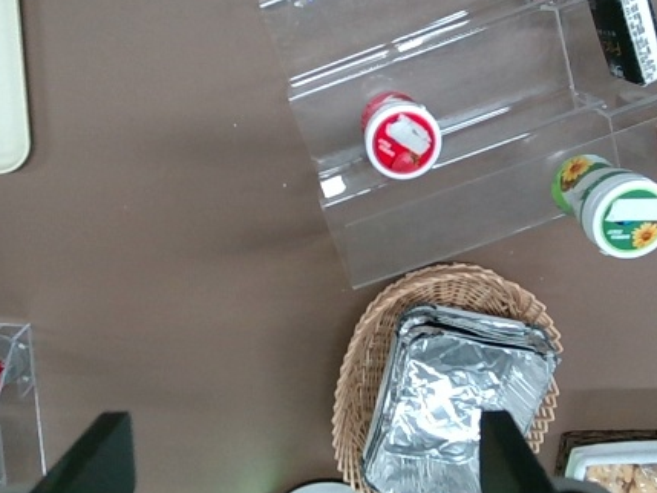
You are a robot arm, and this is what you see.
Give the depth of the spot at pixel (356, 143) relative to the camera.
a. 6 inches
b. 12 inches
c. 23 inches
-> c
the camera and the spot at pixel (464, 406) more than 30 inches apart?
a. Yes
b. No
-> b
How far is the spot at pixel (2, 158) located from the spot at pixel (391, 39)?
a. 15 inches
b. 4 inches
c. 8 inches
-> a
